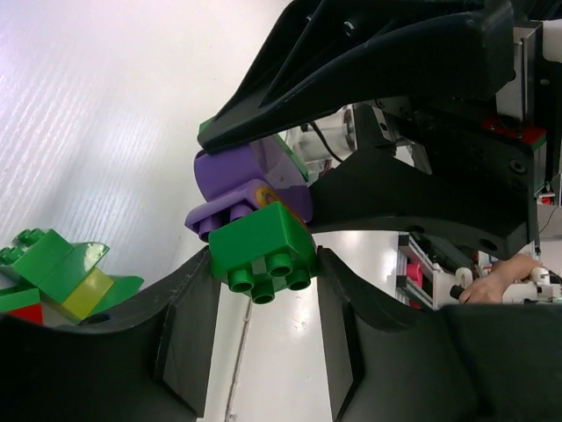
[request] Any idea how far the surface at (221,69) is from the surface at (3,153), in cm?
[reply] 24.7 centimeters
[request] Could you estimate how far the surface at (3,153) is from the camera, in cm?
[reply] 22.6 centimeters
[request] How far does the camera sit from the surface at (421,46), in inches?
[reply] 3.6 inches
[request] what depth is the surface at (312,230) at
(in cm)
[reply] 19.0 centimeters
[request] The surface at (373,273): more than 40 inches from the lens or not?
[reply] No
